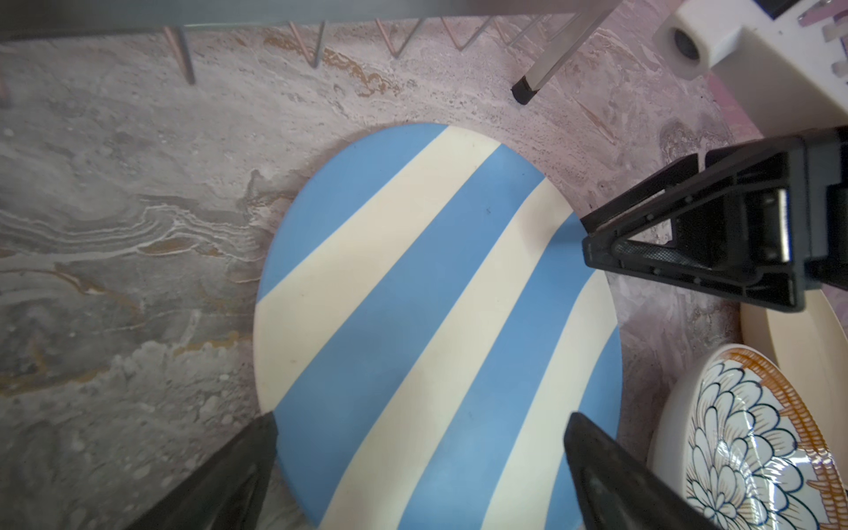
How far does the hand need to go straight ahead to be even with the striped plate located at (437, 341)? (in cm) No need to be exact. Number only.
5

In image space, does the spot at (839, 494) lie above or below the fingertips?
below

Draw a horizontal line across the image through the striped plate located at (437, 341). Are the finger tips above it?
no

